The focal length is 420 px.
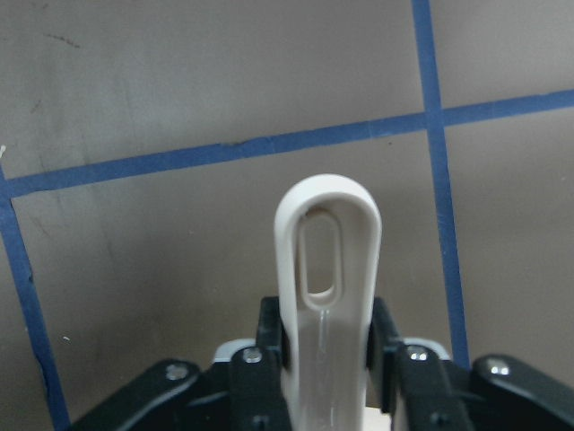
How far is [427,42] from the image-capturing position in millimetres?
227

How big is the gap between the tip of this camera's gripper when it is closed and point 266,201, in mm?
90

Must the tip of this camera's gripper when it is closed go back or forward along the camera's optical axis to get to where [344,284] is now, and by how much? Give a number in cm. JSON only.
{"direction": "back", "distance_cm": 1.8}

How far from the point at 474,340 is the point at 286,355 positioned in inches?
6.29

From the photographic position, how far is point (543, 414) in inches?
3.46

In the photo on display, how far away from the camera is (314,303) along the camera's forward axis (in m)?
0.148

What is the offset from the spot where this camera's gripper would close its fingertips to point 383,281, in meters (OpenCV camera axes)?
(0.040, 0.000, 0.084)

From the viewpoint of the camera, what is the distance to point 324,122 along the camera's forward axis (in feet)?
0.751

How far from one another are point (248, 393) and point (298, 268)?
0.056 m

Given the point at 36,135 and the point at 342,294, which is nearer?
the point at 342,294

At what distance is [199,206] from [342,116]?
0.092 meters

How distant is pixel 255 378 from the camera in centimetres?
9.9

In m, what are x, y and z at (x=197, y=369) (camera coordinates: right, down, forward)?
(-0.025, 0.040, 0.107)

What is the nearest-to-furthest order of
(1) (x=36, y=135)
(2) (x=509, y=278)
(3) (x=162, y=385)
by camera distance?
(3) (x=162, y=385) → (1) (x=36, y=135) → (2) (x=509, y=278)

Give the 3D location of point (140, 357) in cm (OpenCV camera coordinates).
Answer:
(-8.8, 8.2, 23.8)

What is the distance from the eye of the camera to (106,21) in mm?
214

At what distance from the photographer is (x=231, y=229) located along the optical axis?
233 mm

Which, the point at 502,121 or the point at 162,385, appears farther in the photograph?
the point at 502,121

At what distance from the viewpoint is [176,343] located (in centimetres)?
23.9

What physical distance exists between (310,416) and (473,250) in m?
0.140

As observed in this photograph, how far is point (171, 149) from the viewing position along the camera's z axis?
0.737 ft

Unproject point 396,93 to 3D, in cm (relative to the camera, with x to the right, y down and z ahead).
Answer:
(5.6, -6.6, 23.0)

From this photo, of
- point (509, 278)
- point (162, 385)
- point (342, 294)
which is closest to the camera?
point (162, 385)

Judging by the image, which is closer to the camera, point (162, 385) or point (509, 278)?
point (162, 385)

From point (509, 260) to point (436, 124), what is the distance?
9.2 centimetres

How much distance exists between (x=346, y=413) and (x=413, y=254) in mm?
109

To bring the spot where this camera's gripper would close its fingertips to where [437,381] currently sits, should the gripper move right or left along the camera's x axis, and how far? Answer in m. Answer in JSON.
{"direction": "right", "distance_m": 0.021}
